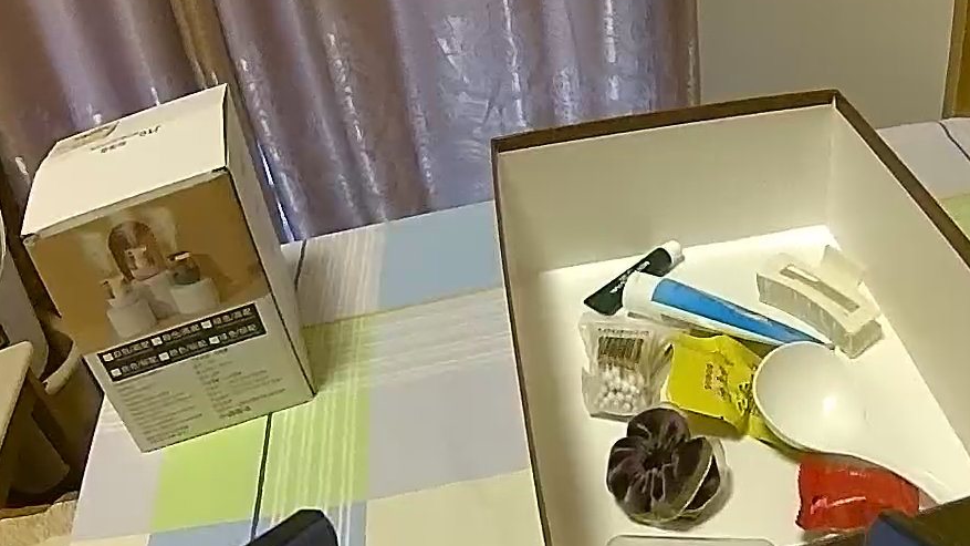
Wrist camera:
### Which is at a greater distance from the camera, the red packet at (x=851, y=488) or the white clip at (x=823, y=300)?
The white clip.

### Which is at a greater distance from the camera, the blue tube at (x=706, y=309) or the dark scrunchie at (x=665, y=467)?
The blue tube.

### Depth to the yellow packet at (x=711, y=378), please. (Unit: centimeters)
Approx. 46.2 centimeters.

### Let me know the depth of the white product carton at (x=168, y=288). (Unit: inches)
Approx. 16.7 inches.

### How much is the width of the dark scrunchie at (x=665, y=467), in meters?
Approx. 0.062 meters.

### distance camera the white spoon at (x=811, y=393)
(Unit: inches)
Approx. 18.0 inches.

